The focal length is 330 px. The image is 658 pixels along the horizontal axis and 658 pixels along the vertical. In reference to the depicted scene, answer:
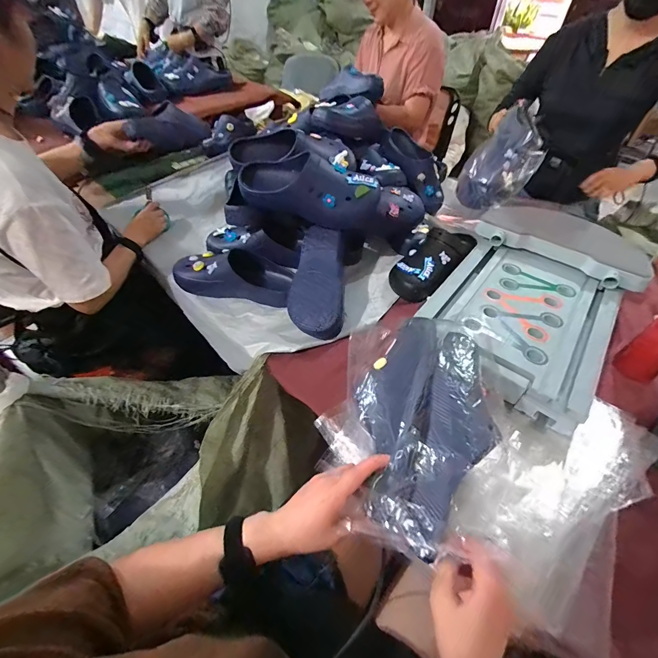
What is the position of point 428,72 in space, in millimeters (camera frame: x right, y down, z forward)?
(404, -1044, 1339)

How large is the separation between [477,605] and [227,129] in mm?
1495

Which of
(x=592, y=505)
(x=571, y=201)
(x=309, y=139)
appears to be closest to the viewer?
(x=592, y=505)

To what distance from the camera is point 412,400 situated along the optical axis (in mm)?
437

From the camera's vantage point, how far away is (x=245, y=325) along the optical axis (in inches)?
27.65

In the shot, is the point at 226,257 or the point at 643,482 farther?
the point at 226,257

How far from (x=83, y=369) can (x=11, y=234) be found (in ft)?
1.142

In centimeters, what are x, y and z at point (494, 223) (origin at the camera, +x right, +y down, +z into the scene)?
(40.0, -25.4, 79.8)

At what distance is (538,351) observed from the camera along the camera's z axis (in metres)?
0.561

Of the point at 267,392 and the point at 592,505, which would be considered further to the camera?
the point at 267,392

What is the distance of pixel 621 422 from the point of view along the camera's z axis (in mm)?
523

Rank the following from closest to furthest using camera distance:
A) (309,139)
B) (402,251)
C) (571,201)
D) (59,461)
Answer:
(59,461)
(309,139)
(402,251)
(571,201)

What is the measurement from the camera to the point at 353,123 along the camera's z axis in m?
0.946

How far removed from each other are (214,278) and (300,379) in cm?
29.2

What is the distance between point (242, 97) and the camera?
1603 millimetres

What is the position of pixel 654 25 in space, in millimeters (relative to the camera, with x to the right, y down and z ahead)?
(903, -841, 915)

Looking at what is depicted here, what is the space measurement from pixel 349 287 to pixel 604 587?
623mm

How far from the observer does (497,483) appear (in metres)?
0.459

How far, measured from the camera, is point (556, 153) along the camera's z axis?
120.1 cm

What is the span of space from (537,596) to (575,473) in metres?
0.179

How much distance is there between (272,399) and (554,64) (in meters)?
1.384

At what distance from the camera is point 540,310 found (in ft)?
2.095

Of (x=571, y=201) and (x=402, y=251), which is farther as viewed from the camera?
(x=571, y=201)
